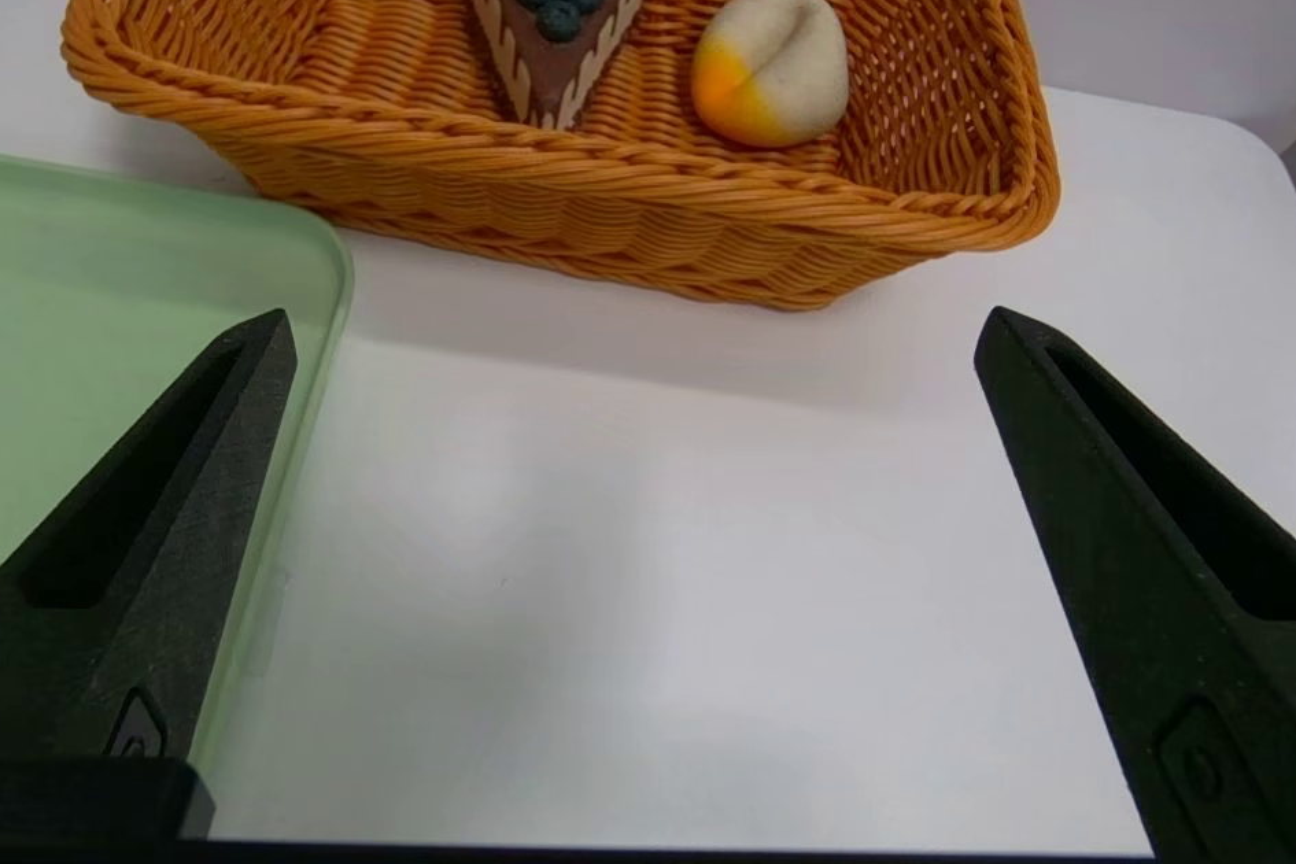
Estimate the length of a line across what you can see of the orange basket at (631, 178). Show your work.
True size: about 28.7 cm
Opposite edges: (88, 93), (1042, 93)
Size in the image = 1042 - 88 = 954 px
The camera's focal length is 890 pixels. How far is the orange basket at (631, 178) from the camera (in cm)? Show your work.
Distance from the camera = focal length * true size / size in the image = 890 * 28.7 / 954 = 26.8 cm
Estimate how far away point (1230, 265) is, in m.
0.383
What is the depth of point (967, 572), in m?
0.289
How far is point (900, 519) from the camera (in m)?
0.296
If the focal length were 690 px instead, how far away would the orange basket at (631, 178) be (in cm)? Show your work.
Distance from the camera = focal length * true size / size in the image = 690 * 28.7 / 954 = 20.8 cm
